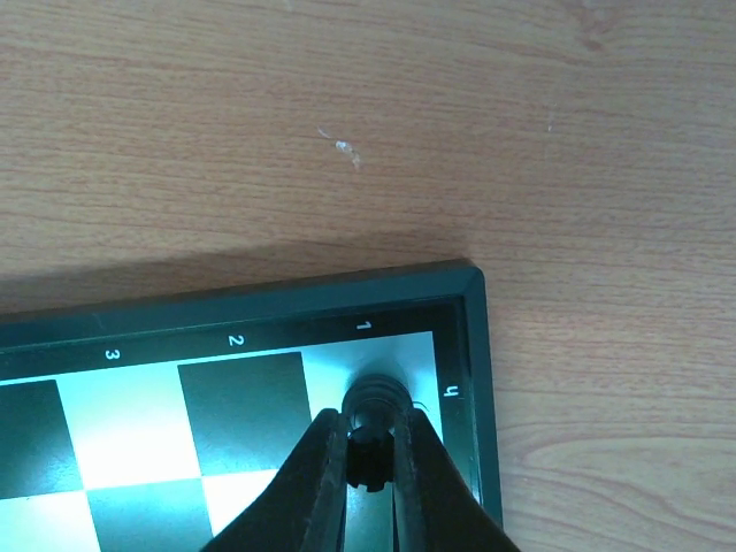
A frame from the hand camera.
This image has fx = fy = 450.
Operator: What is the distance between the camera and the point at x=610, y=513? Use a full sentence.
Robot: In camera coordinates, the point at x=610, y=513 has a depth of 0.139 m.
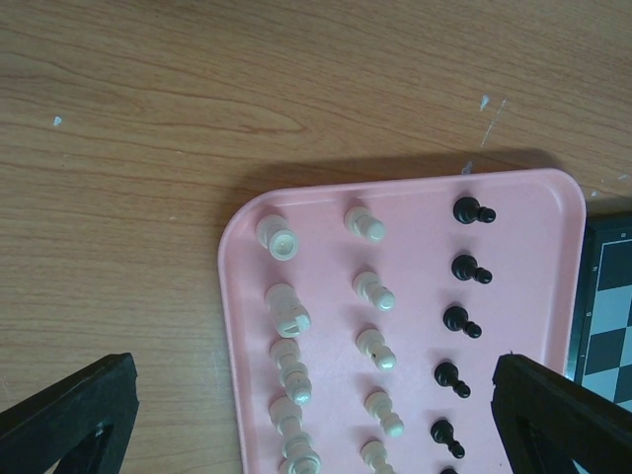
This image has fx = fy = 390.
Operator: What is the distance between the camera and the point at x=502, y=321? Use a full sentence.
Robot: In camera coordinates, the point at x=502, y=321 has a depth of 0.251 m.
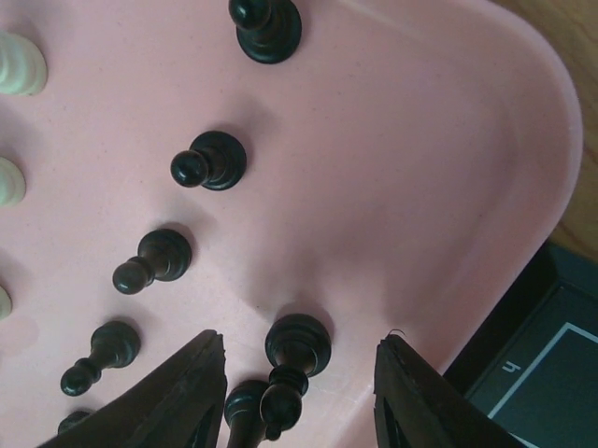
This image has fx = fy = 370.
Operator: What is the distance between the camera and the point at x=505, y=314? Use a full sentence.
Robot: In camera coordinates, the point at x=505, y=314 has a depth of 0.087 m.
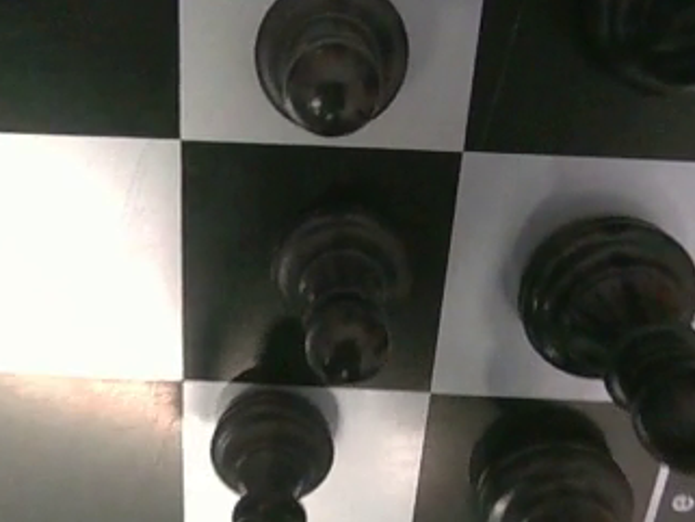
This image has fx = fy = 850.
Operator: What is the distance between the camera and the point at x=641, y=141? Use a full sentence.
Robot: In camera coordinates, the point at x=641, y=141 has a depth of 0.098 m.
